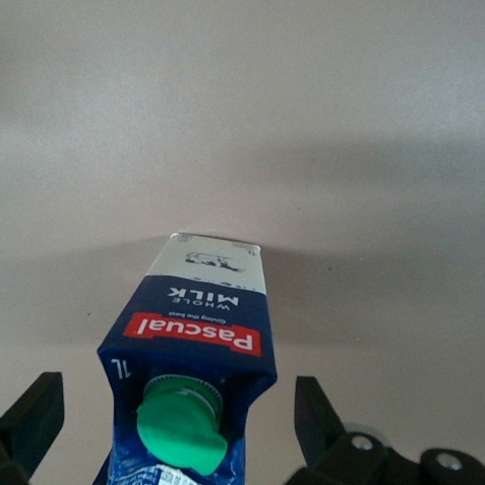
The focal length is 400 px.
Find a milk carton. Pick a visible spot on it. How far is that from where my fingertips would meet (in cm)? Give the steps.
Where the fingertips would meet: at (179, 397), depth ≈ 16.4 cm
Milk carton: at (192, 346), depth ≈ 15.8 cm
Ahead = object depth - fingertip depth = 15.8 - 16.4 = -0.6 cm
Right of the fingertips ≈ 0.6 cm
Down from the fingertips ≈ -2.3 cm
Total distance = √(ahead² + right² + down²) = √((-0.6)² + 0.6² + (-2.3)²) = 2.5 cm
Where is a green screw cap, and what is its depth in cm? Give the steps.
Pixel: (178, 425)
Opposite edges: (137, 408), (221, 433)
Apparent span = √((221 - 137)² + (433 - 408)²) = 88 px
Actual span ≈ 3.3 cm
Distance = focal length × actual span / apparent span = 400 × 3.3 / 88 = 15.0 cm
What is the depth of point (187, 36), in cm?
29.1
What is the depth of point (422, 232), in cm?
31.9
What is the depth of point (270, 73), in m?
0.295
